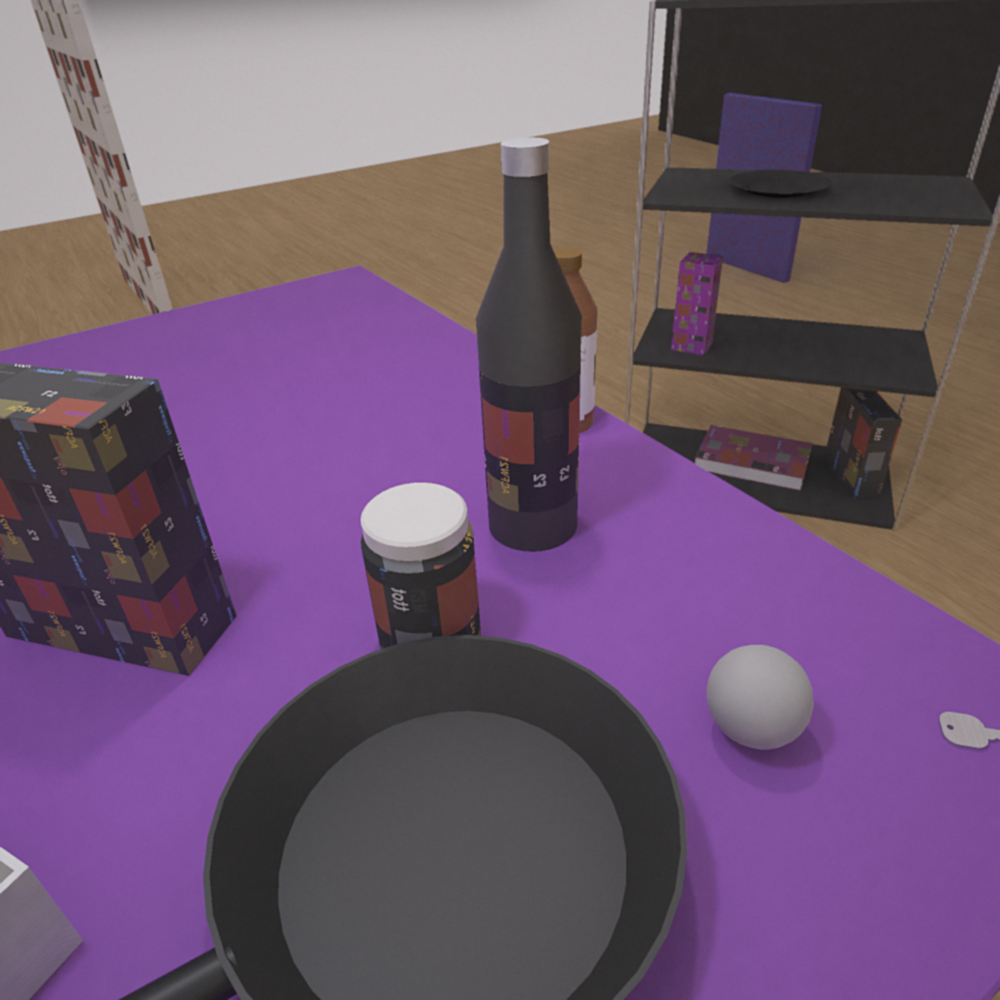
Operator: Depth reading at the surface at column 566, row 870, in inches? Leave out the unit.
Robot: 15.8
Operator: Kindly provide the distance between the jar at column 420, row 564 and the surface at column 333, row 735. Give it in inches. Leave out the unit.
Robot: 4.6
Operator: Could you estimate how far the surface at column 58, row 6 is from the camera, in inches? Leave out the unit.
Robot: 86.3
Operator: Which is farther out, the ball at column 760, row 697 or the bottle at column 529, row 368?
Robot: bottle
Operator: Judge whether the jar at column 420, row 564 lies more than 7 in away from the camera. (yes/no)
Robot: Yes.
